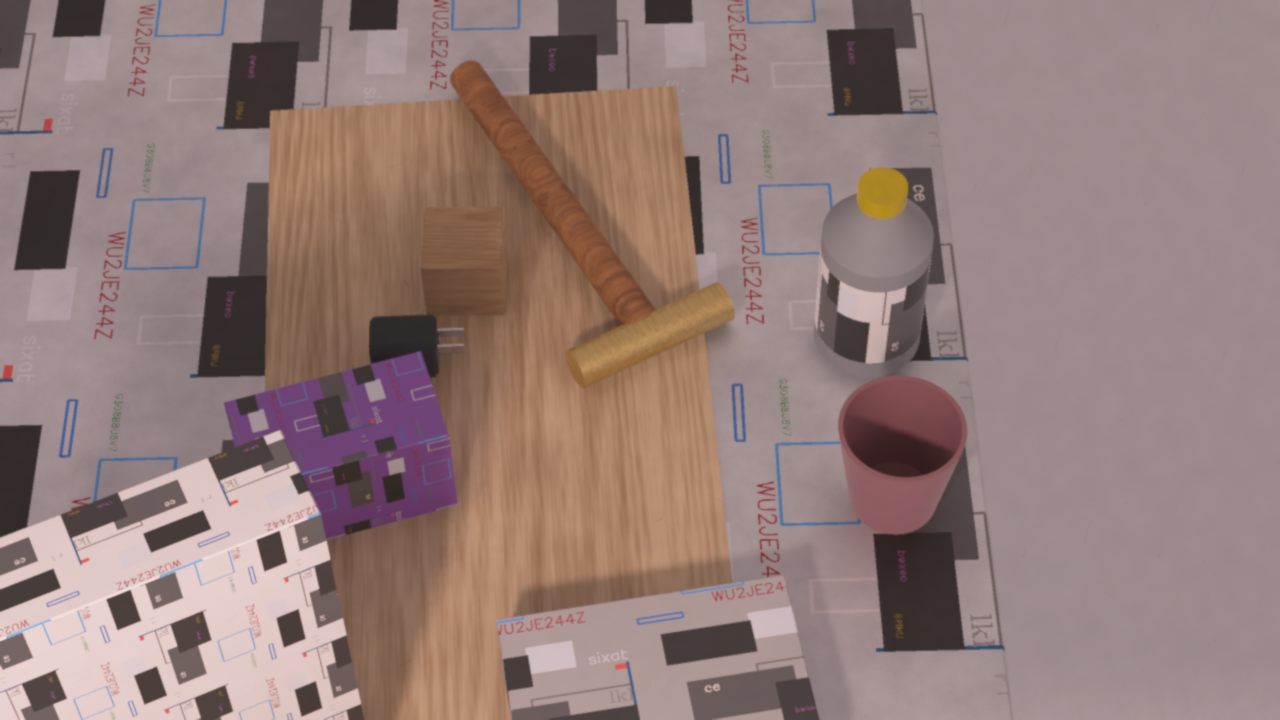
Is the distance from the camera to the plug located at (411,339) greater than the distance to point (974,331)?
nope
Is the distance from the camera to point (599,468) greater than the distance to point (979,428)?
nope
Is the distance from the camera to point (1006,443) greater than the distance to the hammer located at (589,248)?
yep
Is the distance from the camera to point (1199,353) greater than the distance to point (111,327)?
yep
